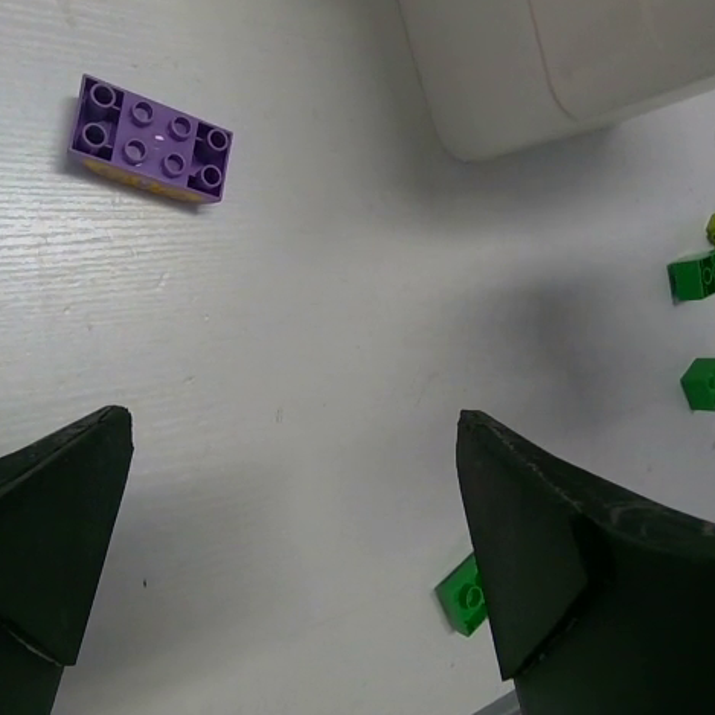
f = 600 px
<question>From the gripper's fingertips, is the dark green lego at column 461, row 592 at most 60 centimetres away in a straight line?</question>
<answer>Yes.</answer>
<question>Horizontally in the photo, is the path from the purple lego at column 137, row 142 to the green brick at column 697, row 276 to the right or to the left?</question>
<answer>Right.</answer>
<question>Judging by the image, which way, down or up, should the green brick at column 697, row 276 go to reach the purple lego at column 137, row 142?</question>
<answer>Up.</answer>
